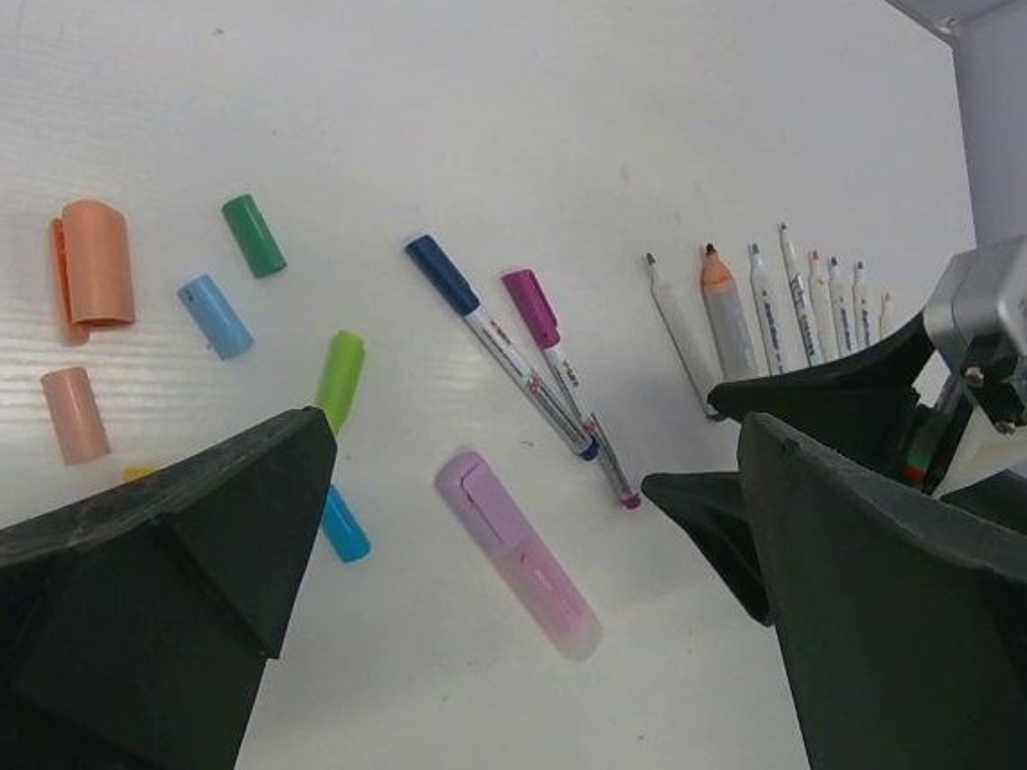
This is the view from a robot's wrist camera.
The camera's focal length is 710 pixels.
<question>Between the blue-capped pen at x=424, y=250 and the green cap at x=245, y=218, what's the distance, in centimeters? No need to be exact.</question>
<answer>8 cm.</answer>
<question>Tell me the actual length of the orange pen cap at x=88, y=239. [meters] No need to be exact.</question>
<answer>0.04 m.</answer>
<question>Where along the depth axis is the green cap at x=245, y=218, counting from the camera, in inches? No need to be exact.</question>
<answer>10 in.</answer>
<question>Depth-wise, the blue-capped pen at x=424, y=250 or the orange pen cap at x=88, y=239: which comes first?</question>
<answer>The orange pen cap.</answer>
